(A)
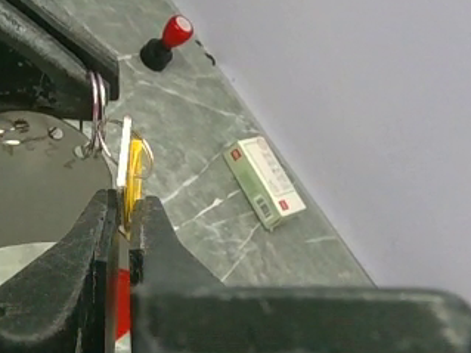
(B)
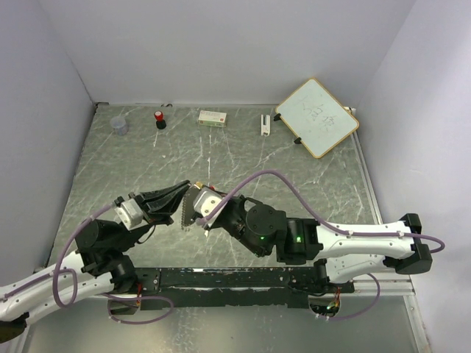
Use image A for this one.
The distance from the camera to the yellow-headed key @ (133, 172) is 0.140 meters.
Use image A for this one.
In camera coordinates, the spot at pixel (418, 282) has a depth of 0.827 meters.
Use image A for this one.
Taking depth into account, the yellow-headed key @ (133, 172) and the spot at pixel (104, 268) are 0.049 meters apart.
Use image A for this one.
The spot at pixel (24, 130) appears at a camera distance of 0.150 meters.
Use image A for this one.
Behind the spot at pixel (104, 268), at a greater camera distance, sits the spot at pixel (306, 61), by 0.711 meters.
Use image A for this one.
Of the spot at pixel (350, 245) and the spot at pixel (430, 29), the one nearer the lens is the spot at pixel (430, 29).
